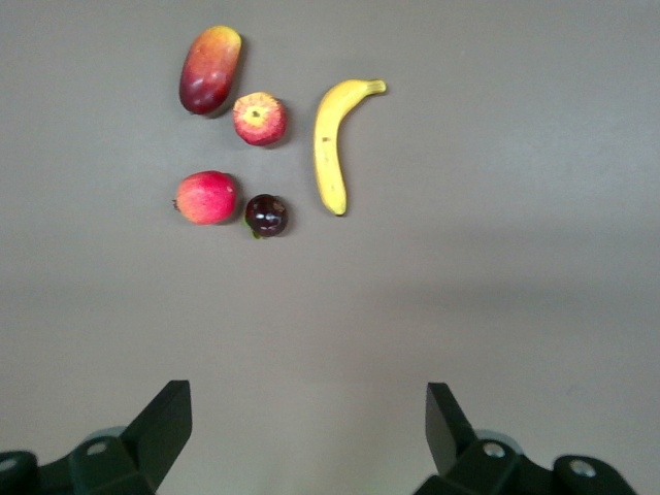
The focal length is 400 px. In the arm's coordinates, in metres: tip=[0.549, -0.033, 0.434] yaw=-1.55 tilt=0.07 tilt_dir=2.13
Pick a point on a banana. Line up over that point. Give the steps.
Banana: at (333, 143)
Spot straight below the gripper: (343, 257)
Gap right in the image ≈ -0.009 m
Gap up in the image ≈ 0.161 m
Image right, in the arm's axes = (cos(yaw), sin(yaw)) = (cos(-1.55), sin(-1.55)) = (0.021, -1.000)
Image up, in the arm's axes = (-sin(yaw), cos(yaw)) = (1.000, 0.021)
Move = gap right × image right + gap up × image up = -0.009 × (0.021, -1.000) + 0.161 × (1.000, 0.021) = (0.161, 0.012) m
Goal = tip + move = (0.549, -0.033) + (0.161, 0.012) = (0.710, -0.021) m
Distance to move = √(0.161² + 0.012²) = 0.161 m
Lined up before moving (within 0.02 m)? 0.161 ≥ 0.02, so no
